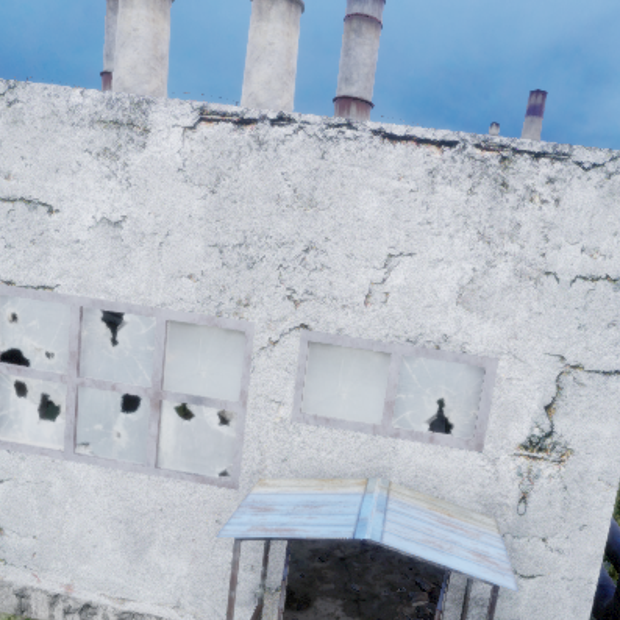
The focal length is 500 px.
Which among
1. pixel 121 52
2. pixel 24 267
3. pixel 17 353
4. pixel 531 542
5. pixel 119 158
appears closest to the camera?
pixel 531 542

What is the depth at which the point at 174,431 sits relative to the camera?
14.9 meters

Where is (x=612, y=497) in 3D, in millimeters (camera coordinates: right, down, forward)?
(4096, 2535, 6176)

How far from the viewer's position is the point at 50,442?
1394cm

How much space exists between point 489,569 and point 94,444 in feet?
41.0

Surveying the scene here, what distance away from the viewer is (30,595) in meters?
8.28

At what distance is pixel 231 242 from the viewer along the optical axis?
23.1 feet

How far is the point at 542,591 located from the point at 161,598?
5.67 m

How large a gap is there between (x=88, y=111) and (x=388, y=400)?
18.5ft

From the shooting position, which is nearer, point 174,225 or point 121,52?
point 174,225

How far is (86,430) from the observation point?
14.4m

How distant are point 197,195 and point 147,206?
730mm

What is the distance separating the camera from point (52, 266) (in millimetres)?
7651

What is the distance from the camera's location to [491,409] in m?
6.44

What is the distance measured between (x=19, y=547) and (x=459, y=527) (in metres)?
6.79

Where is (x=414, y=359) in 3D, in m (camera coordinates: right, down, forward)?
(3.60, 1.71, 16.55)

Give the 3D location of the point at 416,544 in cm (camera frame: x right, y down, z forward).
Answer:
(121, 264, 540)

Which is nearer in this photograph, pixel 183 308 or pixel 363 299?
pixel 363 299

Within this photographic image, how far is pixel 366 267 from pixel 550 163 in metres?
2.67

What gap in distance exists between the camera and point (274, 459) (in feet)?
23.6

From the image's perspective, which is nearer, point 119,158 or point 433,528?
point 433,528

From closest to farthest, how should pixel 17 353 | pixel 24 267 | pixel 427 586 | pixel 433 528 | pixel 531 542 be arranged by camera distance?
pixel 433 528, pixel 531 542, pixel 24 267, pixel 427 586, pixel 17 353

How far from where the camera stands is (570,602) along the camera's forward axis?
6417 mm
